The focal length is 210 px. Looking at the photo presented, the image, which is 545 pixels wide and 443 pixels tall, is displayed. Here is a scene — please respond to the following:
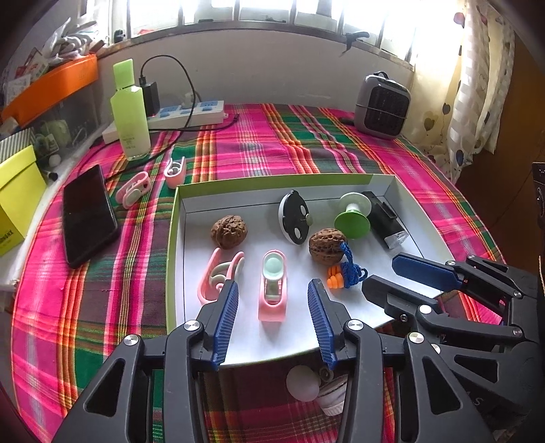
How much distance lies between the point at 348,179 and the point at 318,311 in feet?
0.518

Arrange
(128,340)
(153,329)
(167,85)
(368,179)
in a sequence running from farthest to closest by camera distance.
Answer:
(167,85), (368,179), (153,329), (128,340)

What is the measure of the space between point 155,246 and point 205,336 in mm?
127

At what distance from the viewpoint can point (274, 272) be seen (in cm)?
13.8

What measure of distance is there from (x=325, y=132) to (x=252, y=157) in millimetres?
174

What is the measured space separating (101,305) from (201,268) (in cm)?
10.0

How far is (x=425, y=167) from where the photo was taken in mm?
332

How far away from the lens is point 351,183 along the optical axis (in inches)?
8.27

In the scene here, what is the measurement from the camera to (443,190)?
0.941 ft

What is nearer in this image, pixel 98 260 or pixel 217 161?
pixel 98 260

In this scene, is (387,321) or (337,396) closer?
(337,396)

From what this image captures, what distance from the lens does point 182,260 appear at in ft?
0.510

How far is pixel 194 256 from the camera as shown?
16.5 cm

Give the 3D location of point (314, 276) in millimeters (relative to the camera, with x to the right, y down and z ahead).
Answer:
(34, 36, 164)

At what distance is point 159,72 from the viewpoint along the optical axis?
0.352 m

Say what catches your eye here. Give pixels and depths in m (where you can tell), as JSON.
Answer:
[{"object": "shallow white tray", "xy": [279, 186], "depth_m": 0.194}, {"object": "dark phone", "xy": [89, 215]}, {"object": "tabletop", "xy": [259, 150], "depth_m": 0.271}, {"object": "pink clip", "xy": [273, 285], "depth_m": 0.134}, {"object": "green bottle", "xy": [131, 112], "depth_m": 0.202}]

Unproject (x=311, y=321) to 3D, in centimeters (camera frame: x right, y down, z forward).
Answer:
(2.8, 6.5, 14.1)

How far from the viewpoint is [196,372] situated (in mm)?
62
